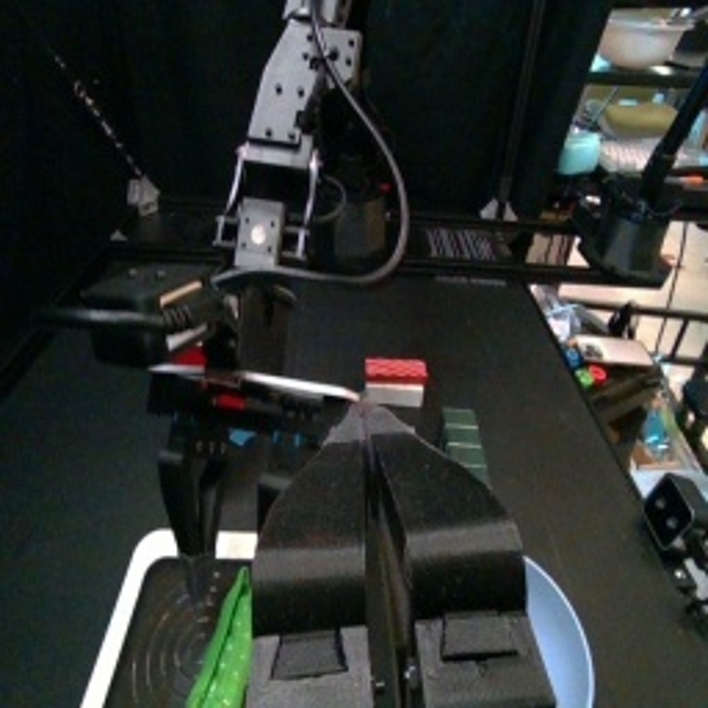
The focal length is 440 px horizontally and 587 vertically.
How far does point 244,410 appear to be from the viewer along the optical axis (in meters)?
0.255
